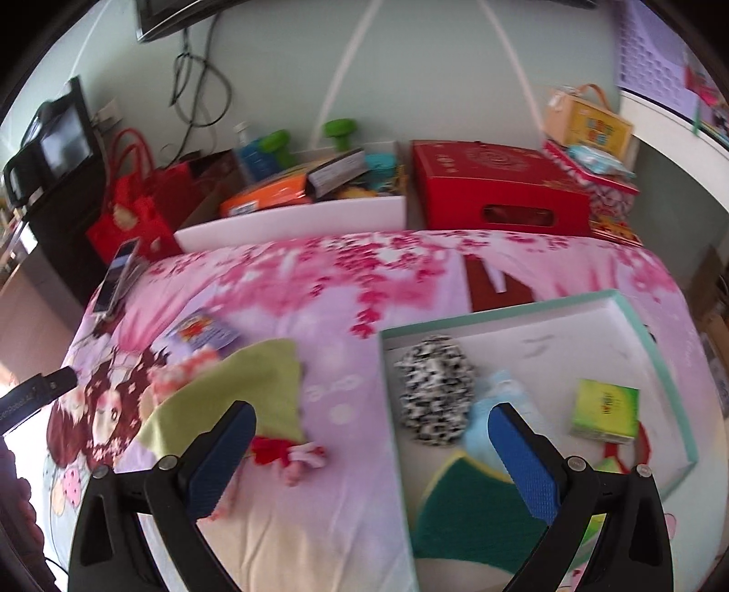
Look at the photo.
In the actual world, the spot at pixel (x=212, y=458) is how far from the spot at pixel (x=191, y=148) (cm)? Number only. Answer: 80.3
Depth check: which is nearer the camera, the spot at pixel (x=179, y=165) or the spot at pixel (x=506, y=245)? Answer: spot at pixel (x=506, y=245)
The spot at pixel (x=450, y=523) vs the spot at pixel (x=489, y=339): is the first one nearer the camera? Return a boolean. Answer: True
Relative to the camera, is the spot at pixel (x=191, y=148) nearer than the spot at pixel (x=212, y=458)? Return a boolean. Answer: False
